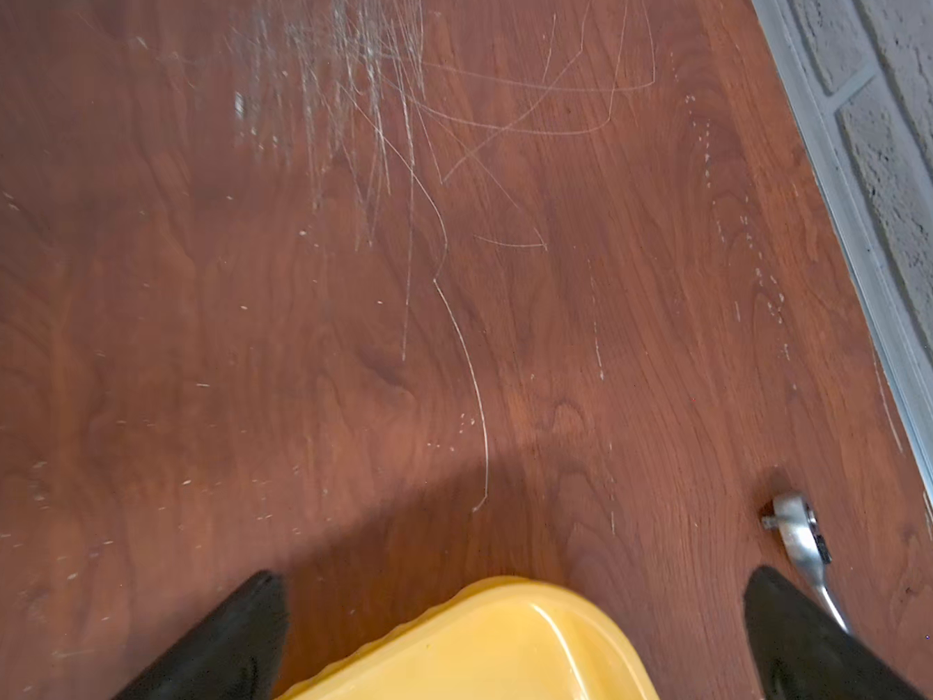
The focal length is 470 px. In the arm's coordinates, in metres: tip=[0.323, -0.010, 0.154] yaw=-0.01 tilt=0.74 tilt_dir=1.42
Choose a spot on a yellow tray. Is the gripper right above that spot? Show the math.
Yellow tray: pixel (514, 671)
Spot straight below the gripper: (483, 522)
Gap right in the picture ≈ 0.016 m
Gap up in the picture ≈ -0.062 m
Picture right, in the arm's axes = (cos(yaw), sin(yaw)) = (cos(-0.01), sin(-0.01)) = (1.000, -0.010)
Picture up, in the arm's axes = (-sin(yaw), cos(yaw)) = (0.010, 1.000)
Move = gap right × picture right + gap up × picture up = 0.016 × (1.000, -0.010) + (-0.062) × (0.010, 1.000) = (0.015, -0.062) m
Goal = tip + move = (0.323, -0.010) + (0.015, -0.062) = (0.338, -0.072) m
Length of the move = √(0.015² + (-0.062)²) = 0.064 m
Lined up (within 0.02 m)? 0.064 ≥ 0.02, so no
